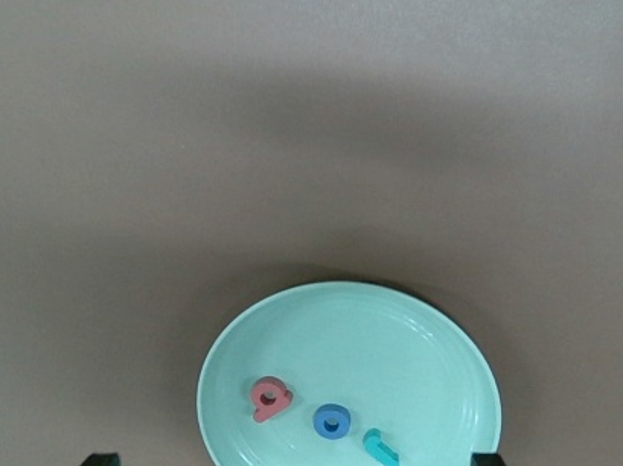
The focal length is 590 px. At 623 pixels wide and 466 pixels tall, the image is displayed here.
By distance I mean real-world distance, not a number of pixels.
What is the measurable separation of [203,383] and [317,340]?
8.0 centimetres

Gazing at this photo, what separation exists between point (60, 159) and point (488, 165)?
0.266m

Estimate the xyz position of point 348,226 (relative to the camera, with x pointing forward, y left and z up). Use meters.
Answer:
(0.368, -0.023, 0.004)

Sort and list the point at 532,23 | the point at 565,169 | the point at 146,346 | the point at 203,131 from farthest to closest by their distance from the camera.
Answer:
1. the point at 146,346
2. the point at 203,131
3. the point at 565,169
4. the point at 532,23

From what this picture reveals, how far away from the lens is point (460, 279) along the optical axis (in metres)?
0.369

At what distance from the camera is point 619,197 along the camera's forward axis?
0.339 meters

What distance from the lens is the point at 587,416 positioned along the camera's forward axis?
387 millimetres

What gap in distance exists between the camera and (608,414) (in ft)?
1.261

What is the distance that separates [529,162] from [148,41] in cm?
23.3

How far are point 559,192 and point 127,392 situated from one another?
325 mm

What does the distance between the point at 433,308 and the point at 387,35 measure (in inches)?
6.28

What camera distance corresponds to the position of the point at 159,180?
14.80 inches

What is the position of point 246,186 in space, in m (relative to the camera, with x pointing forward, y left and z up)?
(0.369, 0.040, 0.029)

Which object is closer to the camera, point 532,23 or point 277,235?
point 532,23

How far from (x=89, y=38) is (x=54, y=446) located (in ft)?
1.001

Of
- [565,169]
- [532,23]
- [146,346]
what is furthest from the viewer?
[146,346]

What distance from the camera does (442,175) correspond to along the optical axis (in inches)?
13.79

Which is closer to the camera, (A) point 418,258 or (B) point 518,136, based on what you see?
(B) point 518,136

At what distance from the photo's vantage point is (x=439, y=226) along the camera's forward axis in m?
0.360

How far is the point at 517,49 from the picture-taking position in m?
0.322

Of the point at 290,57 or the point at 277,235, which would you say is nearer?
the point at 290,57

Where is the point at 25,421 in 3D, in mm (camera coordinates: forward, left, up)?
(453, 217, -143)

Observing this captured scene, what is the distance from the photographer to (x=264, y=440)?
1.373 ft
